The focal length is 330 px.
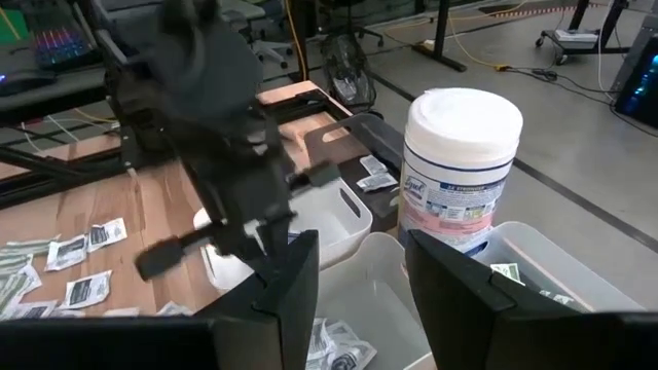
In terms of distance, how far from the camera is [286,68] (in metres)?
3.171

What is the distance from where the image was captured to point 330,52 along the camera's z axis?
225.3 cm

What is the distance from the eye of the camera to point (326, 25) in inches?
140.55

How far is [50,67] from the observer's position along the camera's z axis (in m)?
0.850

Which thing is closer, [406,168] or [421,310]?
[421,310]

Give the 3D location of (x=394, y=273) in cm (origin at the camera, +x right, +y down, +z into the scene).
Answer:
(6.8, 10.3, 38.4)

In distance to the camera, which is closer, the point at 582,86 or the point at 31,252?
the point at 31,252

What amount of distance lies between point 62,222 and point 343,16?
359.7cm

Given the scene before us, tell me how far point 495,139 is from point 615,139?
7.934 ft

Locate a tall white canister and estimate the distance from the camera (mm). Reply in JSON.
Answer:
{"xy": [459, 163], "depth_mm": 295}

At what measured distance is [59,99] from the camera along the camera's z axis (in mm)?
779

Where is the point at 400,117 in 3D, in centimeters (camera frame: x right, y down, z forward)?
(46.7, -48.2, 239.1)

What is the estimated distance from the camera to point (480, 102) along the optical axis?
12.72 inches

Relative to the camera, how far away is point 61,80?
2.696 feet

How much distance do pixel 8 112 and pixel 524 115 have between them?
2.636 metres

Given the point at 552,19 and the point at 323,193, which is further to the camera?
the point at 552,19

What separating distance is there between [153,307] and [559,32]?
3748mm

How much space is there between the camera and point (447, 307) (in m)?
0.075
